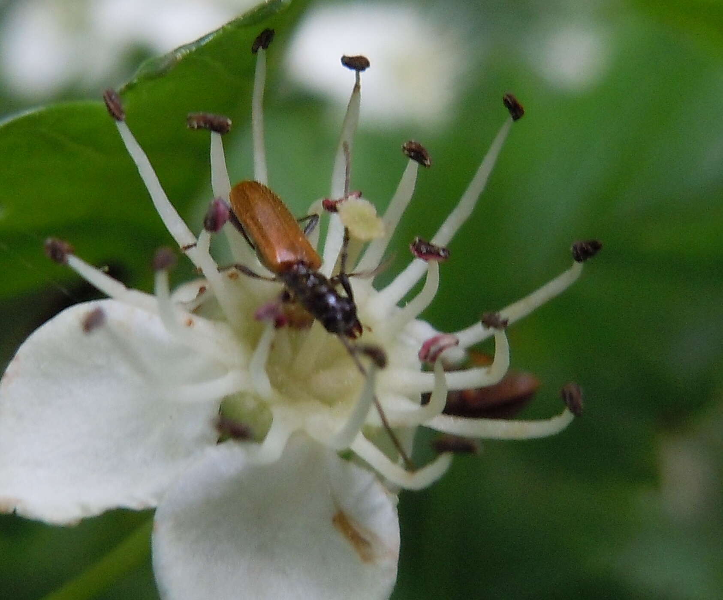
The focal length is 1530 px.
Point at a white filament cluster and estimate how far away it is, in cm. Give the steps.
Location: (317, 356)
Opposite edges: (68, 258), (556, 432)
Apparent span = √((556 − 68)² + (432 − 258)²) = 518 px
True span ≈ 1.3 cm
Distance = focal length × true span ÷ apparent span = 1530 × 1.3 ÷ 518 = 3.8 cm
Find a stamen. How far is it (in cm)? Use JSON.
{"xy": [342, 165], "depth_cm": 4.1}
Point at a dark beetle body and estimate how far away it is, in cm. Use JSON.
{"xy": [291, 258], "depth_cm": 3.8}
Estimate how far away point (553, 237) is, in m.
0.054
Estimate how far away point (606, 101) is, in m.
0.056
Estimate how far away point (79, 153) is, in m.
0.041
